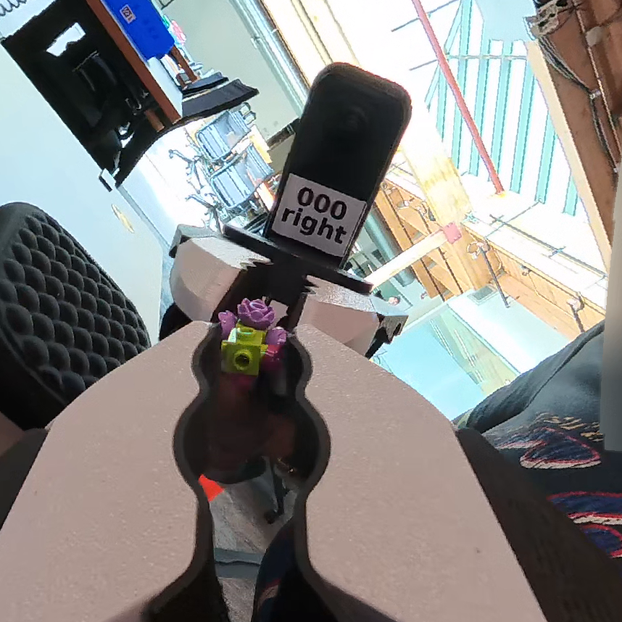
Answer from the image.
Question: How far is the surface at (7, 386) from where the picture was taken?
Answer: The depth is 220mm.

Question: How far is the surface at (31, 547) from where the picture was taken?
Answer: The depth is 68mm.

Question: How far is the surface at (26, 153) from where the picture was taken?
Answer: The depth is 451mm.

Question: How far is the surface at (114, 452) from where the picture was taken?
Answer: The depth is 85mm.

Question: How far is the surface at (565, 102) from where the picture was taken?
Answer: The depth is 4444mm.

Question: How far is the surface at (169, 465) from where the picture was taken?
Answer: The depth is 83mm.

